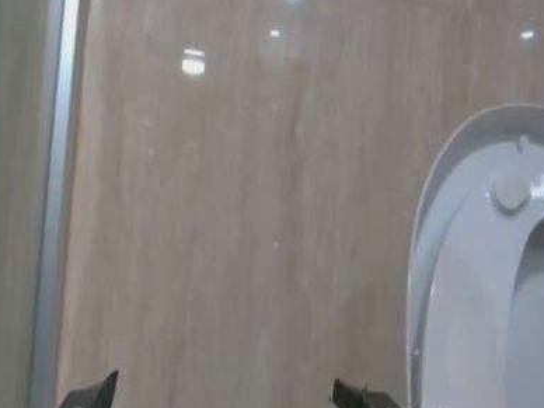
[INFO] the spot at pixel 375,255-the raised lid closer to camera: raised lid
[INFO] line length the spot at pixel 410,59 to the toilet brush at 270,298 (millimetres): no toilet brush in this image
